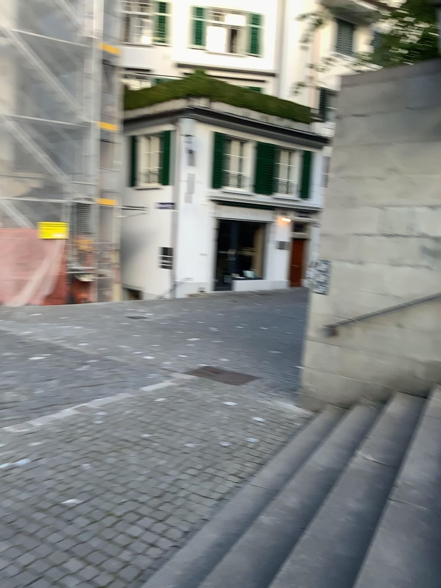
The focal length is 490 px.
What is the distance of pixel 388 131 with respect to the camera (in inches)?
185

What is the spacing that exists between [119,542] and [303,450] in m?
1.59

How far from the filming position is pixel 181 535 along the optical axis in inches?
111

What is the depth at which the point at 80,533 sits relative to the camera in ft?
9.28

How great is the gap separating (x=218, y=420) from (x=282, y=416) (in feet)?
2.14

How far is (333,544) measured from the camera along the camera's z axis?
224cm

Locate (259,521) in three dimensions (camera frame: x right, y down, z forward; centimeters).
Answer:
(22, 127, 266)

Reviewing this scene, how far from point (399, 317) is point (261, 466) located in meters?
2.00

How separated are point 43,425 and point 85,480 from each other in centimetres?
120

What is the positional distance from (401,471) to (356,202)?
2892mm

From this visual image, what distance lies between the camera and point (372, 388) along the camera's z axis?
4.70 meters

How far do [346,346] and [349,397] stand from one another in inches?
19.8

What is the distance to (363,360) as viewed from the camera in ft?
15.9

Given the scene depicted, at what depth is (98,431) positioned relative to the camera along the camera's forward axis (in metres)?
4.36

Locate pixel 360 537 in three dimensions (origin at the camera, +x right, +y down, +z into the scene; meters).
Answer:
(0.66, 1.16, 2.29)

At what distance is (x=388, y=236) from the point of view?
185 inches

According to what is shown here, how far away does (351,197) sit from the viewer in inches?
196

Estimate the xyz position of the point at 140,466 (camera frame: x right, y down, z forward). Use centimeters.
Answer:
(-60, 135, 371)
